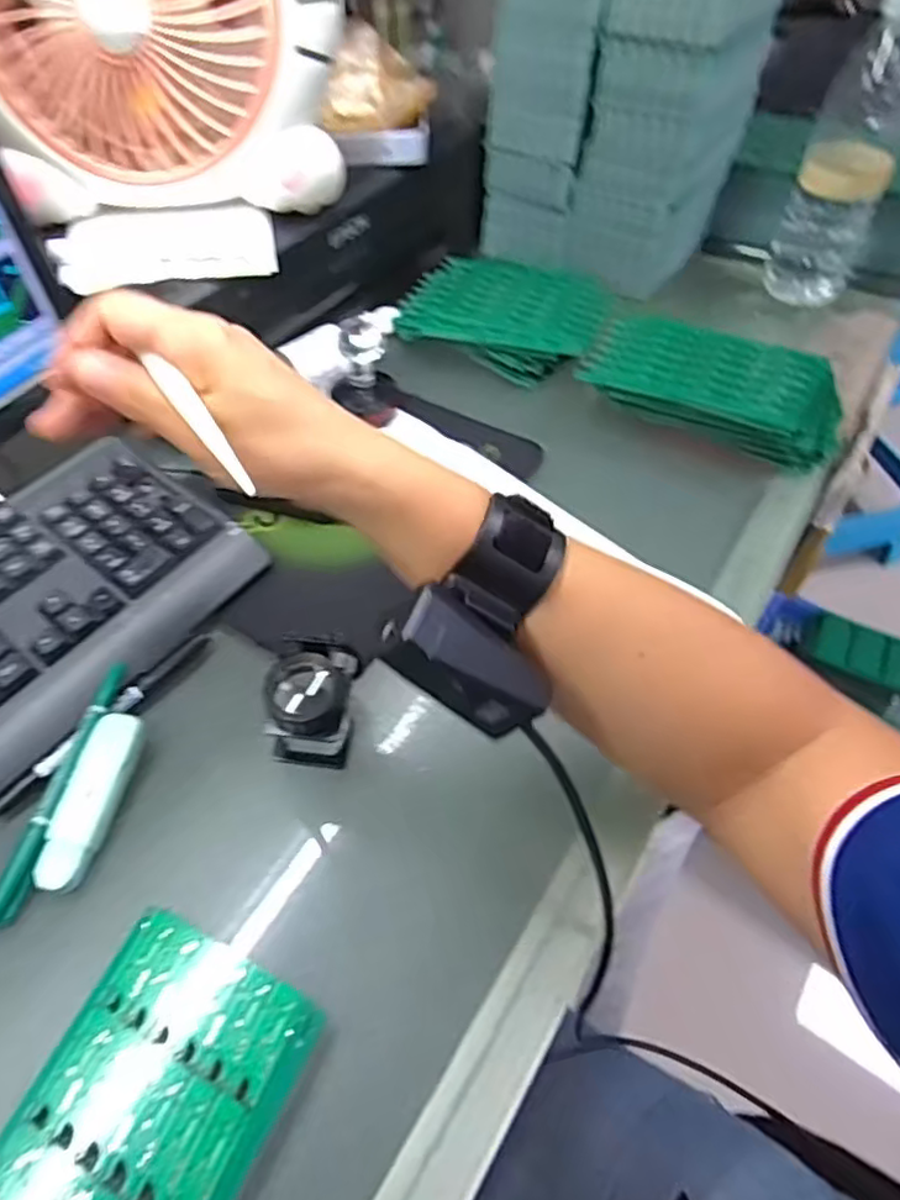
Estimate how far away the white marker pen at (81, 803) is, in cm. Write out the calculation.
Edges: (129, 715), (48, 893)
Actual size parallel to the image plane ≈ 10.0 cm
Size in pixels = √((129 − 48)² + (893 − 715)²) = 196 px
Focal length ≈ 740 px
Distance from the camera = focal length × actual size / size in pixels = 740 × 10.0 / 196 = 37.8 cm
